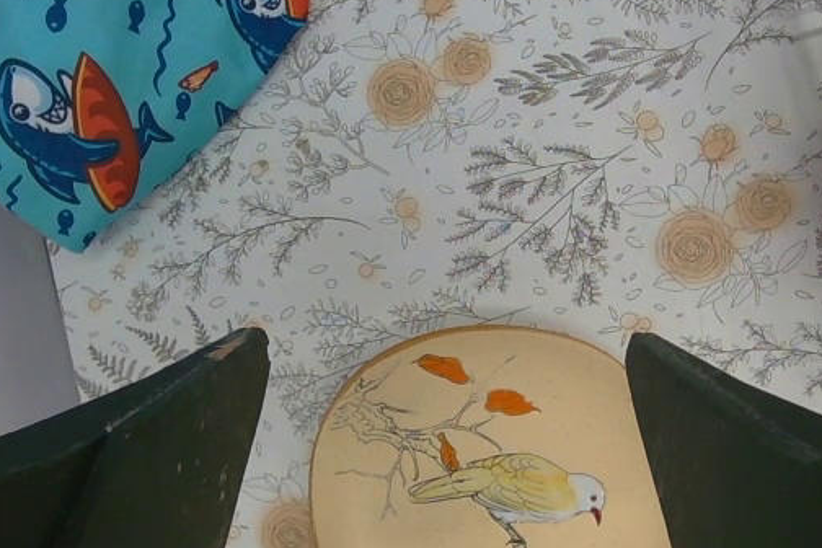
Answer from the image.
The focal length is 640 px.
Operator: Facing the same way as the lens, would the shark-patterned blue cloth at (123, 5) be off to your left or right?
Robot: Left
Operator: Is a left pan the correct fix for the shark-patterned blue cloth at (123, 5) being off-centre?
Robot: Yes
